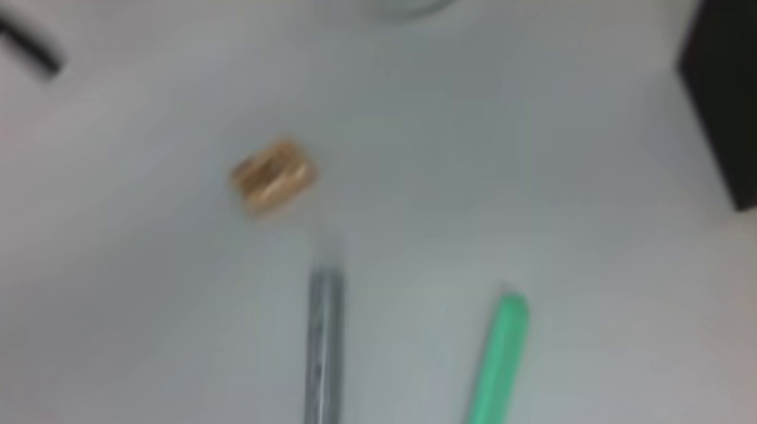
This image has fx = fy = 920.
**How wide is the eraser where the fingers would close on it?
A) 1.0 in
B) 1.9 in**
A)

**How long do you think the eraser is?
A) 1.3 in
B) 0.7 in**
A)

